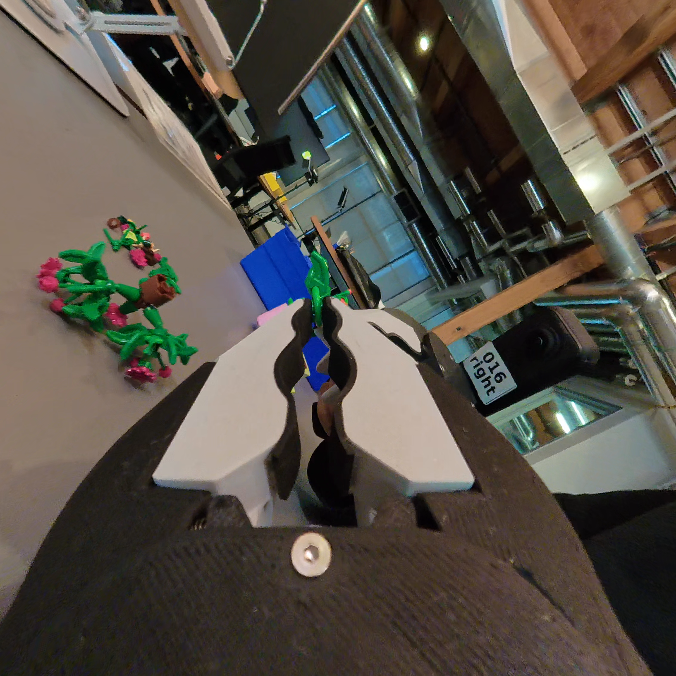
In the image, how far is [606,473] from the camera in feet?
9.489

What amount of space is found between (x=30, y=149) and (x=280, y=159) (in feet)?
7.959

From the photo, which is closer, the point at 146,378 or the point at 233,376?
the point at 233,376

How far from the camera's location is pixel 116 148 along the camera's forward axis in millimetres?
309

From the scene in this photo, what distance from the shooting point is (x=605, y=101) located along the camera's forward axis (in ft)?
9.212

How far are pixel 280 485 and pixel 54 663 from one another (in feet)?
0.142

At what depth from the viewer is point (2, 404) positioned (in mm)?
109

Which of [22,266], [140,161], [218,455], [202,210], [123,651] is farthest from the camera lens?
[202,210]

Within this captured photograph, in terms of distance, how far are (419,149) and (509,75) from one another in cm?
250.4

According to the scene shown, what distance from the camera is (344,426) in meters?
0.076

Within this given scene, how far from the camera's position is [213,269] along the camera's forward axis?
406 mm

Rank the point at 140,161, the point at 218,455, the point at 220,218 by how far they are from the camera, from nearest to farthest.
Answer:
the point at 218,455 < the point at 140,161 < the point at 220,218

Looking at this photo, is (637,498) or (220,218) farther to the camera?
(220,218)

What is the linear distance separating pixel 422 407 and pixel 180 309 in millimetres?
247

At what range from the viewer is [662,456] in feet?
9.378

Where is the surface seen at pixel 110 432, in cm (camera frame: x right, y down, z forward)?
(-10.5, 4.3, 14.7)

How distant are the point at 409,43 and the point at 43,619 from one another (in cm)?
585.8

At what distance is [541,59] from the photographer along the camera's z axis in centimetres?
236.2

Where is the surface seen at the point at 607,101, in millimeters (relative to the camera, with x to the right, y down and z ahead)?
(2145, -1924, 2799)

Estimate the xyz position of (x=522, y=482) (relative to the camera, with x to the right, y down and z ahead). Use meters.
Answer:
(0.035, 0.028, 0.068)

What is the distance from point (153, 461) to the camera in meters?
0.066

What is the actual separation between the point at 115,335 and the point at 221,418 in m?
0.130
